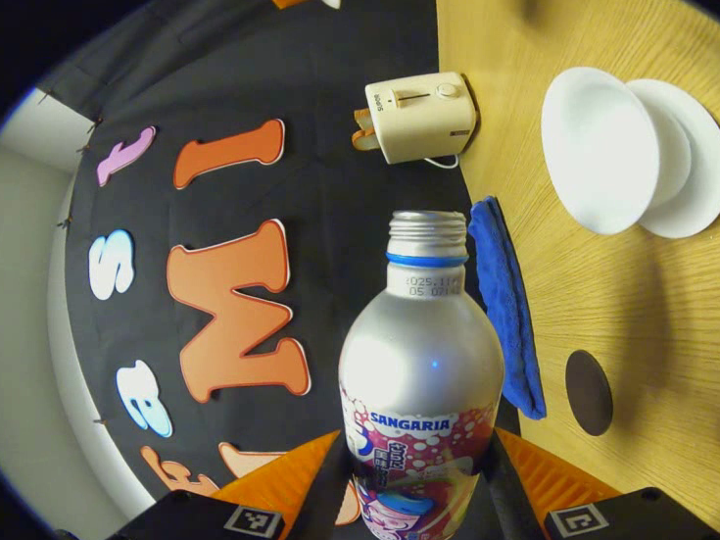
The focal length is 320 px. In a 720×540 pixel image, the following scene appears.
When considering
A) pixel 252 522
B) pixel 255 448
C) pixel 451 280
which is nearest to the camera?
pixel 252 522

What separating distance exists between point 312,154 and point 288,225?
18.0 cm

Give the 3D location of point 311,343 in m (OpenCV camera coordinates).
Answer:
(-0.091, 0.148, 0.547)

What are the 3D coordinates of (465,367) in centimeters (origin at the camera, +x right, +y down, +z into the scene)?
(3.2, 3.4, 8.9)

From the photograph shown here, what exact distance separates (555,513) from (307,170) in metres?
0.660

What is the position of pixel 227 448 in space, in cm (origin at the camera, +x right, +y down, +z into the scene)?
(-30.1, 40.6, 52.0)

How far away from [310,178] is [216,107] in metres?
0.372

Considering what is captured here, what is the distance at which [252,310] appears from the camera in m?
0.567

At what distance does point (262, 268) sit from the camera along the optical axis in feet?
1.906

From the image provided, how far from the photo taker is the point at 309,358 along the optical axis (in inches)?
21.33

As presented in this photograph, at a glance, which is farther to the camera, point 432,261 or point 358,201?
point 358,201

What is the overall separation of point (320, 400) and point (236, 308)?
253 mm

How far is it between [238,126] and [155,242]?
1.162 feet

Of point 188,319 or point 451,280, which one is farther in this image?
point 188,319

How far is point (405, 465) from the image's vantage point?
0.091 m

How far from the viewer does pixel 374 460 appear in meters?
0.096

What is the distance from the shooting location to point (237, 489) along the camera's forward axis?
0.258ft

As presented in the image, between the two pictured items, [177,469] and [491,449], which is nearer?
[491,449]

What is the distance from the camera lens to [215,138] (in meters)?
0.633

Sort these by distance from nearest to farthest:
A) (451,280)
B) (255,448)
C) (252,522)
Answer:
(252,522)
(451,280)
(255,448)

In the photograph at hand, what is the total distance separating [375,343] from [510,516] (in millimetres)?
82

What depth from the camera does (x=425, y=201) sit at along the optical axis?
1.890 feet

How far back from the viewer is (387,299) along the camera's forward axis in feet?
0.343
